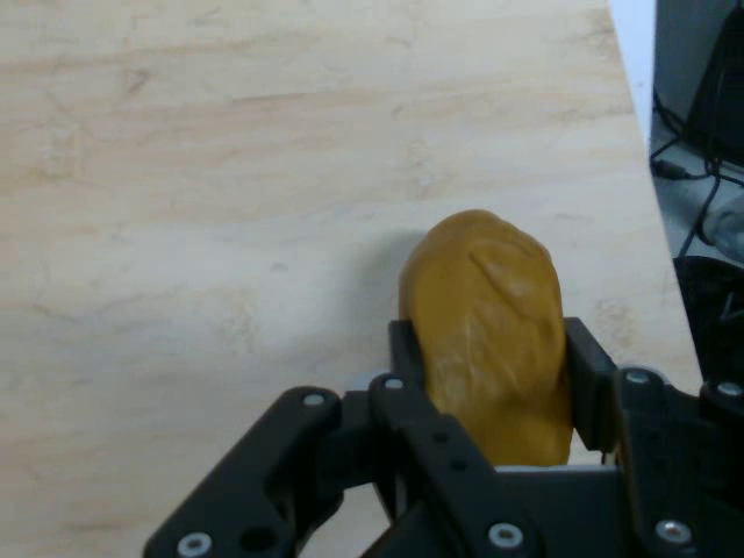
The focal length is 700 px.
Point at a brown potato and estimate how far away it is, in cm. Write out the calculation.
Position in the image: (491, 331)
Edges: (419, 344), (563, 333)
Size in the image = sqrt((563 - 419)**2 + (344 - 333)**2) = 144 px
True size ~ 3.8 cm
Depth = focal length * true size / size in the image = 700 * 3.8 / 144 = 18.5 cm
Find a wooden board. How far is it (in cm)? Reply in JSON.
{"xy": [233, 209], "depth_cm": 26.0}
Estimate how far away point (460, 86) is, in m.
0.281
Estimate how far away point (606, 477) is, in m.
0.119
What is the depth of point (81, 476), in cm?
23.4
